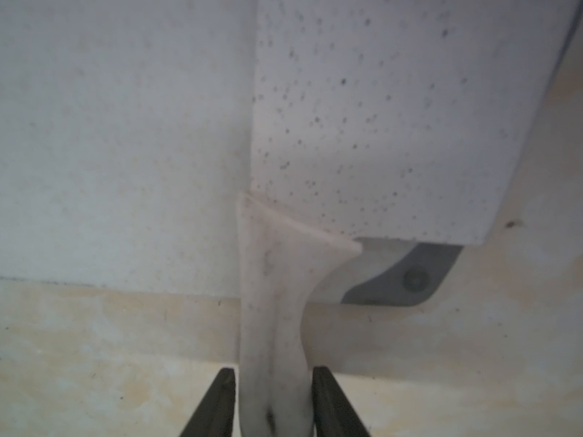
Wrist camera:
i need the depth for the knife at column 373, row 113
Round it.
0.06 metres.
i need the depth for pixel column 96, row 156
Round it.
0.07 metres.
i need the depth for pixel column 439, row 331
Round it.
0.09 metres.
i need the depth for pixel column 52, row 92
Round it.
0.06 metres.
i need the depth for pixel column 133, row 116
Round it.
0.06 metres.
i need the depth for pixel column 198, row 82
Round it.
0.06 metres.
